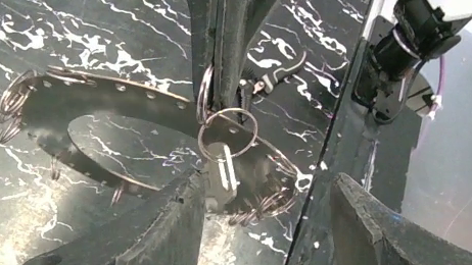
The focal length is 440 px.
Test item: indicate whether the small key @ (284, 71) is located left or right of the gripper.
Answer:
right
How far does the arm still need to advance before the fingertips are even with the small key @ (284, 71)?
Answer:
12.8 inches
